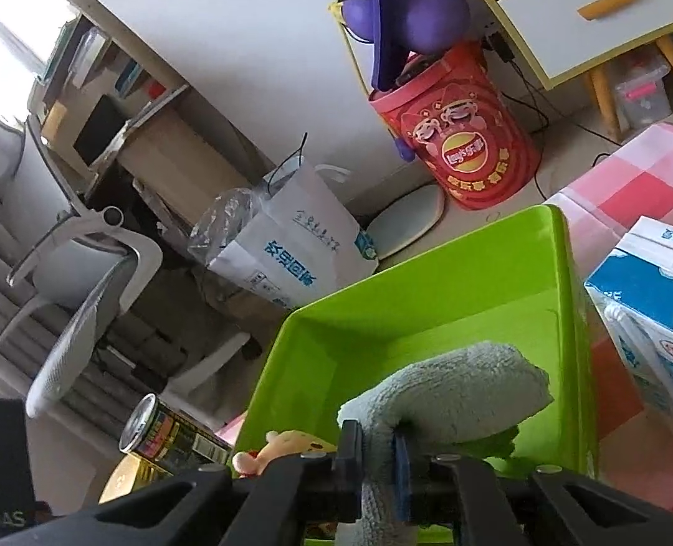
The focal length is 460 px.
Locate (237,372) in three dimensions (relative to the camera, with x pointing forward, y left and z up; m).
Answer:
(1.368, 0.302, -0.297)

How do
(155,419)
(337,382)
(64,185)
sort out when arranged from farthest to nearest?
(64,185), (337,382), (155,419)

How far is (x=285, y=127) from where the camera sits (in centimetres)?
130.2

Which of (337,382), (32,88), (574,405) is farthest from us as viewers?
(32,88)

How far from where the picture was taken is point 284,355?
0.387 metres

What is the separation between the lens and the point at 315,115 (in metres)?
1.250

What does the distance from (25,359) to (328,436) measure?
1.452 meters

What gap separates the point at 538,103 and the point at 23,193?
1.489 meters

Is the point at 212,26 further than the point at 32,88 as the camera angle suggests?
No

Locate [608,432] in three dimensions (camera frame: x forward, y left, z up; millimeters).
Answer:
(200, -140, -80)

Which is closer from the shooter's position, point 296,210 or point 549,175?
point 549,175

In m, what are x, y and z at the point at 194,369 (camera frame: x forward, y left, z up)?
(1.308, 0.422, -0.276)

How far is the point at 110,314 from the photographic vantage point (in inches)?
40.61

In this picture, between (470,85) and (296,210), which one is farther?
(296,210)

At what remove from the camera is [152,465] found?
1.045 ft

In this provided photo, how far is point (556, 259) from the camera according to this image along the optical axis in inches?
8.88

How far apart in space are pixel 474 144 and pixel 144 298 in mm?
1321

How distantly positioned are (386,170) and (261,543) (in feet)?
4.280

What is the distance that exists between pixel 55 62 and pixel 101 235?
725 mm

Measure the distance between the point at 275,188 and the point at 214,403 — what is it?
2.203ft

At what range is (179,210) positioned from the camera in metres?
1.224

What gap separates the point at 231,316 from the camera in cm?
148.7

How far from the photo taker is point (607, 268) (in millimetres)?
148
